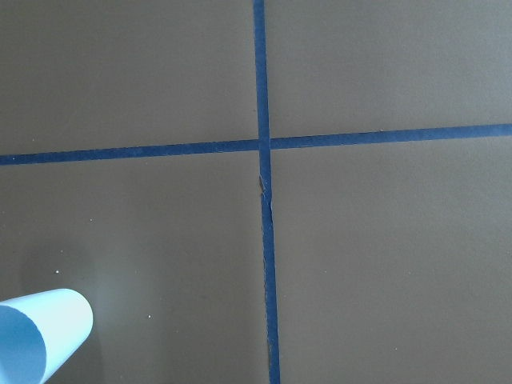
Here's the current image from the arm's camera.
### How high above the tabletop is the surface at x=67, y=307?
~1.4in

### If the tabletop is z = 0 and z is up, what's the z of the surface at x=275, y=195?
~0.0in

